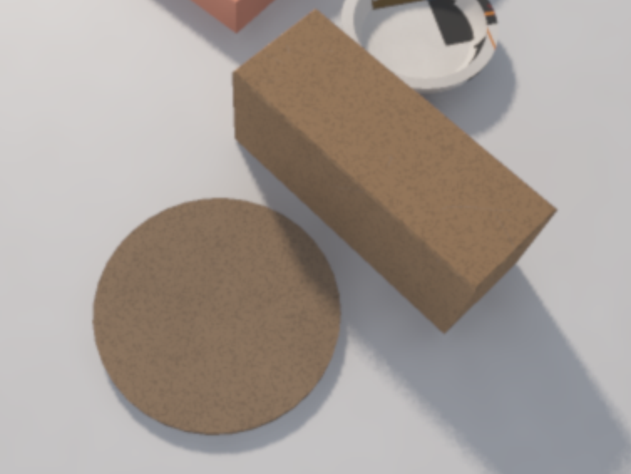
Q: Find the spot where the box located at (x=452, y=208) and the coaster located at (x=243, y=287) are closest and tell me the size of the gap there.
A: about 0.9 cm
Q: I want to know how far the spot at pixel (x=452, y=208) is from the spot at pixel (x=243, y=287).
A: about 7.9 cm
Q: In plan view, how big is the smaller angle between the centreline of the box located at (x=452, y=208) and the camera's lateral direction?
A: about 45 deg
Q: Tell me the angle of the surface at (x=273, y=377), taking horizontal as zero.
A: about 0 deg
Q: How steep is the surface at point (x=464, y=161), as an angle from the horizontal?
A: about 0 deg
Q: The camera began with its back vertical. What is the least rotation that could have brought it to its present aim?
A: about 65 deg
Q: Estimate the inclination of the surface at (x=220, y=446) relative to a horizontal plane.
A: about 0 deg
